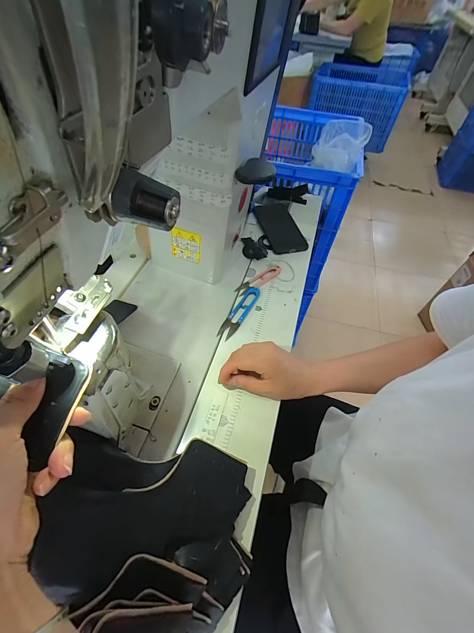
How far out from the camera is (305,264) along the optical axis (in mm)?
545

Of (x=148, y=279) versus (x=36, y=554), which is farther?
(x=148, y=279)

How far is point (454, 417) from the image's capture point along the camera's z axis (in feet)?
0.707

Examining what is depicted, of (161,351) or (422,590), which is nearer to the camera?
(422,590)

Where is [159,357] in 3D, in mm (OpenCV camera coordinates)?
(-113, 60, 400)

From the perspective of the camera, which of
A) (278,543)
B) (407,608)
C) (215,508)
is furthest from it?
(278,543)

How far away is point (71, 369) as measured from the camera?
0.197m

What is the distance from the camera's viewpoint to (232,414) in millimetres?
370

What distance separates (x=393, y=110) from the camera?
189.7 centimetres

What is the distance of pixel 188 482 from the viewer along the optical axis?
285 mm

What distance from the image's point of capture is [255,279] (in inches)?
20.29

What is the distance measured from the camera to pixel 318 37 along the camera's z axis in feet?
6.111

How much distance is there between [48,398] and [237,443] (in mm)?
231

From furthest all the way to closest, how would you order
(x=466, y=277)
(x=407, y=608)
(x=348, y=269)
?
1. (x=348, y=269)
2. (x=466, y=277)
3. (x=407, y=608)

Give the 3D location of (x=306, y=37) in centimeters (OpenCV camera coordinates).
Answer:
(46.4, -186.9, 183.8)

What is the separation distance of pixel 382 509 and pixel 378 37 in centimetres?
288.7

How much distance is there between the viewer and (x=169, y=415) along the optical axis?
362mm

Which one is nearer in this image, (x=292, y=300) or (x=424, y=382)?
(x=424, y=382)

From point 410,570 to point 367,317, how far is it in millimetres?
1393

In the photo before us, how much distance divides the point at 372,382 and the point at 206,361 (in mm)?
233

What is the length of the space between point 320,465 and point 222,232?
38.8cm

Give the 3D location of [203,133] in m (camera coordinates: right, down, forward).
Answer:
(-0.036, -0.198, 0.297)

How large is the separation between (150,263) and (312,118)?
2.810 ft
